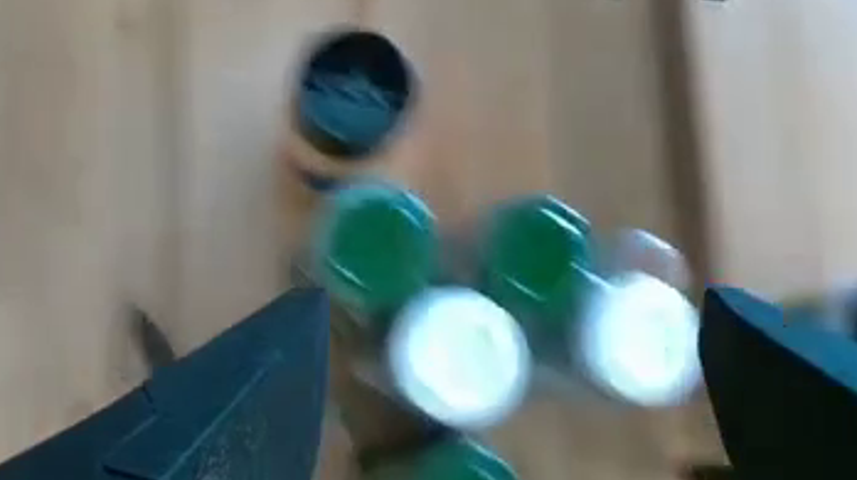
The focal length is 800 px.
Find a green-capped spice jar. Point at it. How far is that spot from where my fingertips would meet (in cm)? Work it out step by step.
Where the fingertips would meet: at (521, 316), depth ≈ 10.9 cm
Green-capped spice jar: at (375, 232), depth ≈ 27.6 cm
Ahead = object depth − fingertip depth = 27.6 − 10.9 = 16.7 cm
Right of the fingertips ≈ -3.4 cm
Down from the fingertips ≈ -0.1 cm
Total distance = √(ahead² + right² + down²) = √(16.7² + (-3.4)² + (-0.1)²) = 17.0 cm
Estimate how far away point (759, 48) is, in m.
0.41
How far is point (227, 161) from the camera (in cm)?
37.4
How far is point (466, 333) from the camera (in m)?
0.27
